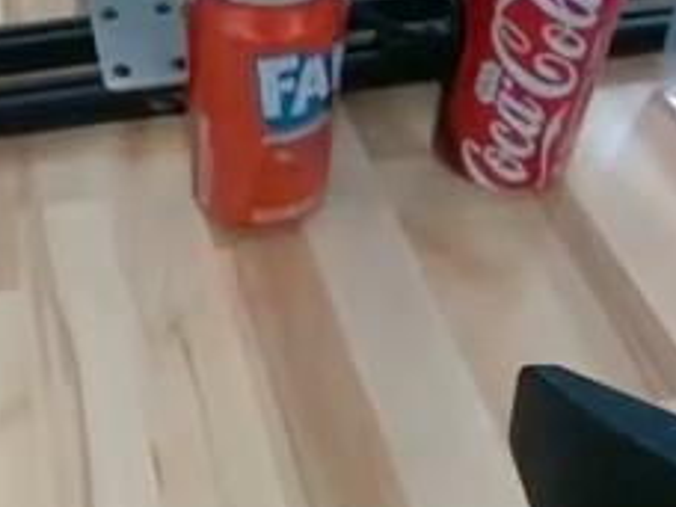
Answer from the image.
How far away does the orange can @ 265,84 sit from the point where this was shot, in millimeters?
approximately 389 mm
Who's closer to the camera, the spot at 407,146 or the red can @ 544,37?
the red can @ 544,37
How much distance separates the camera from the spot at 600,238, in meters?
approximately 0.469 m
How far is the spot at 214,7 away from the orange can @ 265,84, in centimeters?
approximately 3.7 cm
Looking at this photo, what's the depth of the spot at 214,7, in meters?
approximately 0.373 m
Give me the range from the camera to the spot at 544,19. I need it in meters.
approximately 0.410 m
